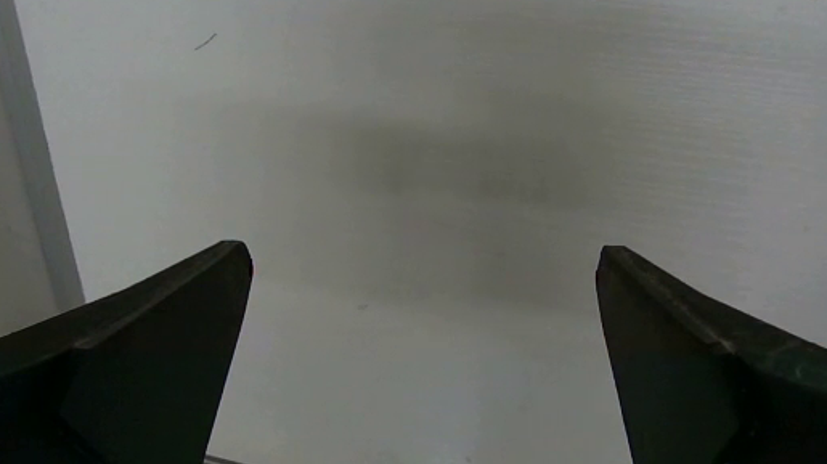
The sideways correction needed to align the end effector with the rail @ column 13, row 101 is 19.4 cm to the left.
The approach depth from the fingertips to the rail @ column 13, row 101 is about 13.0 cm.
